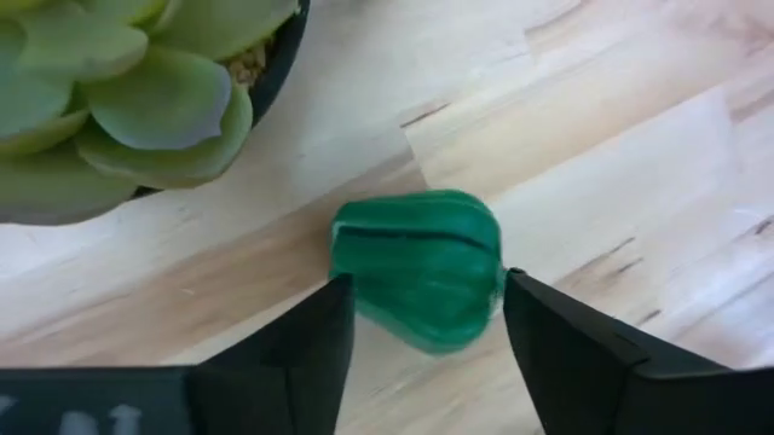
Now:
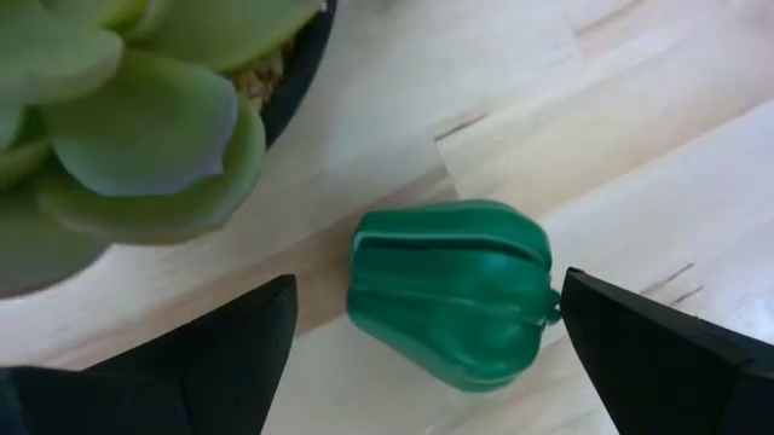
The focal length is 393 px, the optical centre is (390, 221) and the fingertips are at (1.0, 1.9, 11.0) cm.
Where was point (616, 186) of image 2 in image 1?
[564, 169]
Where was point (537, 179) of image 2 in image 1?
[494, 162]
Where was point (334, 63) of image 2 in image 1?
[310, 56]
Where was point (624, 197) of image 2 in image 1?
[571, 178]
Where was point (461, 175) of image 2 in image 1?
[426, 159]
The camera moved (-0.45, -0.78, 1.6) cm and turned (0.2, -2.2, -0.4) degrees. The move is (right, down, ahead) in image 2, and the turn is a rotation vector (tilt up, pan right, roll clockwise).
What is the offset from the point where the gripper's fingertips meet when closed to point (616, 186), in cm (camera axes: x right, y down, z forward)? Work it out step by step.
In image 1: (564, 169)
Lens distortion: small
Without the rotation = (564, 169) rotated by (-0.2, 2.2, 0.4) degrees = (583, 171)
Shift in x = 583 - 616 = -33 px
Pixels from centre = 583 - 390 = 193 px
Depth = (focal length * move right - pixels from centre * move ahead) / shift = (393 * (-0.45) - 193 * 1.6) / (-33) = (-176.85 - 308.8) / (-33) = -485.65 / (-33) = 14.7 cm
Right of the camera = (x - centre x) * depth / focal length = (616 - 390) * 14.7 / 393 = 8.5 cm
Down from the camera = (y - centre y) * depth / focal length = (186 - 221) * 14.7 / 393 = -1.3 cm
Offset = (right, down, depth) - fingertips = (8.5, -1.3, 14.7) - (1.0, 1.9, 11.0) = (7.5, -3.2, 3.7) cm
Is that point where the fingertips would close? no
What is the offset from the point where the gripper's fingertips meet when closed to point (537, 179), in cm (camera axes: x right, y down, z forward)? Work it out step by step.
In image 1: (494, 162)
Lens distortion: small
Without the rotation = (494, 162) rotated by (-0.2, 2.2, 0.4) degrees = (511, 164)
Shift in x = 511 - 537 = -26 px
Pixels from centre = 511 - 390 = 121 px
Depth = (focal length * move right - pixels from centre * move ahead) / shift = (393 * (-0.45) - 121 * 1.6) / (-26) = (-176.85 - 193.6) / (-26) = -370.45 / (-26) = 14.2 cm
Right of the camera = (x - centre x) * depth / focal length = (537 - 390) * 14.2 / 393 = 5.3 cm
Down from the camera = (y - centre y) * depth / focal length = (179 - 221) * 14.2 / 393 = -1.5 cm
Offset = (right, down, depth) - fingertips = (5.3, -1.5, 14.2) - (1.0, 1.9, 11.0) = (4.3, -3.4, 3.2) cm
Is that point where the fingertips would close? no
